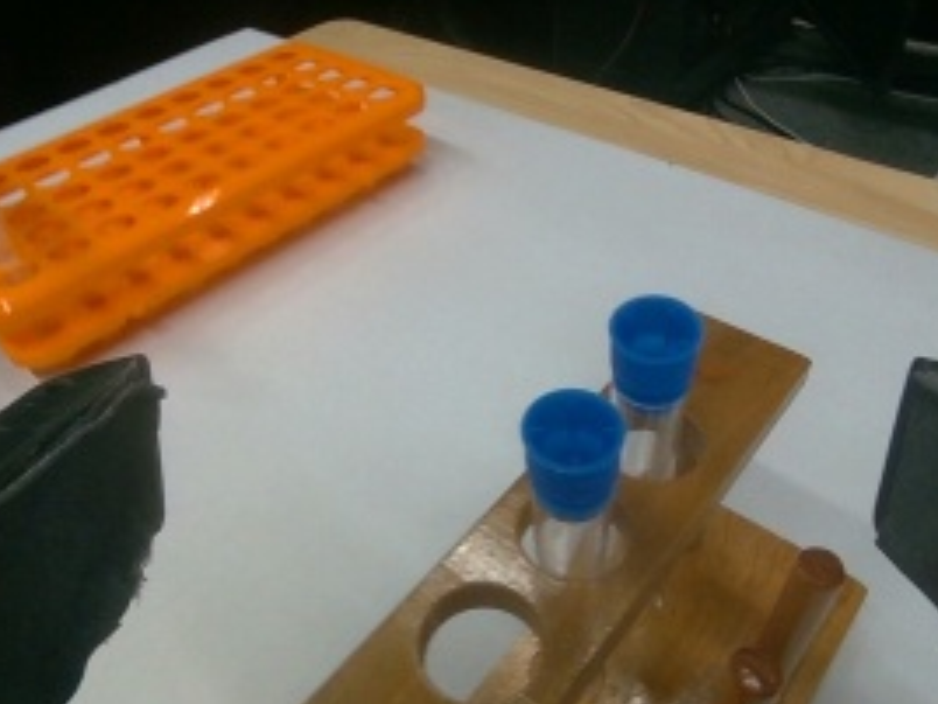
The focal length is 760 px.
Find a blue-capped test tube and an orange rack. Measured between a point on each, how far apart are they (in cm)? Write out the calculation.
Blue-capped test tube: pixel (572, 422), depth ≈ 12.3 cm
Orange rack: pixel (169, 190), depth ≈ 34.9 cm
Gap across the image ≈ 16.8 cm
Depth gap = 34.9 - 12.3 = 22.6 cm
Distance = sqrt(gap across the image^2 + depth gap^2) = sqrt(16.8^2 + 22.6^2) = 28.2 cm
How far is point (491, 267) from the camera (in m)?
0.361
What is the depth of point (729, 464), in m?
0.161
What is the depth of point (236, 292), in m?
0.363
